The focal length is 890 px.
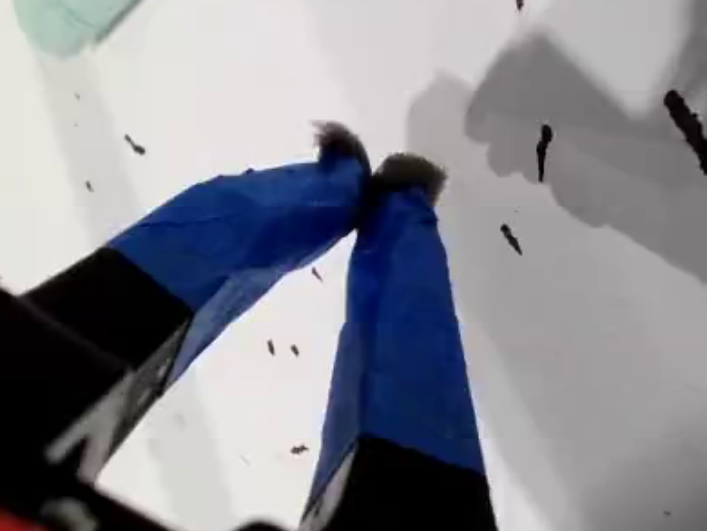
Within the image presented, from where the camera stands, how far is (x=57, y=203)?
1.000 ft

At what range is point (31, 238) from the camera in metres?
0.326

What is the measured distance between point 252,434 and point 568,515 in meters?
0.103

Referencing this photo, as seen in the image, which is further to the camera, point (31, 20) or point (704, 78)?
point (31, 20)

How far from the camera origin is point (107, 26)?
0.828 feet

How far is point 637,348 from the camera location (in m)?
0.161

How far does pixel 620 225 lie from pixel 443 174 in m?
0.040

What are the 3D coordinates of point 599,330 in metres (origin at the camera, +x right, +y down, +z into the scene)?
(0.046, 0.012, 0.165)

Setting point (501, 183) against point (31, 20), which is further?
point (31, 20)

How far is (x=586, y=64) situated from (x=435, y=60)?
0.109 feet

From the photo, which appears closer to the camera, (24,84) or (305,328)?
(305,328)

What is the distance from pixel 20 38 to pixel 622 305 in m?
0.218

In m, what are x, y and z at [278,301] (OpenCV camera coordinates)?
(-0.019, 0.009, 0.230)

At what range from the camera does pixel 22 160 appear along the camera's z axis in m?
0.313

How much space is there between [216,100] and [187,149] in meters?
0.021

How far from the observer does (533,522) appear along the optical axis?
0.623ft

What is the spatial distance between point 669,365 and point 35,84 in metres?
0.222

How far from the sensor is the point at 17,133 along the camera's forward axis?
1.016 ft

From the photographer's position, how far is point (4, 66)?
303 millimetres

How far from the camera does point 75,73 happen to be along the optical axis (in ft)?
0.896

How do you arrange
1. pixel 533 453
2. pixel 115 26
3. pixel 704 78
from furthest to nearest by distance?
pixel 115 26, pixel 533 453, pixel 704 78

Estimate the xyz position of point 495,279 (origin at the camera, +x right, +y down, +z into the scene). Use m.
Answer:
(0.029, 0.003, 0.180)

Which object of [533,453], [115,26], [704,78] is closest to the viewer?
[704,78]
